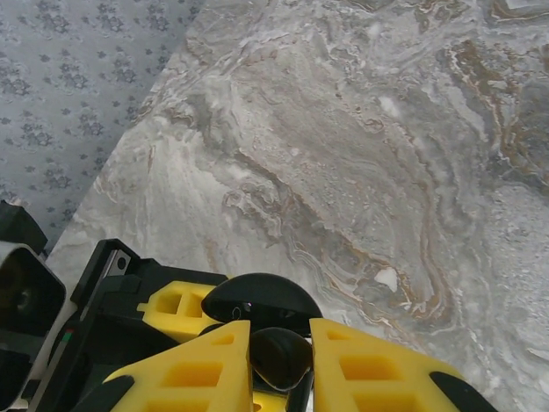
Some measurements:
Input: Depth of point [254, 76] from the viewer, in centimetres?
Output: About 48.6 cm.
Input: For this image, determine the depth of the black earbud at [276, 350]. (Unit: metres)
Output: About 0.086 m.
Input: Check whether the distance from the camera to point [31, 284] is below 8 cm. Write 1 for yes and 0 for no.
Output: 0
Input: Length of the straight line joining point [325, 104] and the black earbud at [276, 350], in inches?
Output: About 14.2 in.
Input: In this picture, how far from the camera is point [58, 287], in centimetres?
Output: About 12.5 cm.
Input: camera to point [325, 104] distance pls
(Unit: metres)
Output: About 0.405 m.
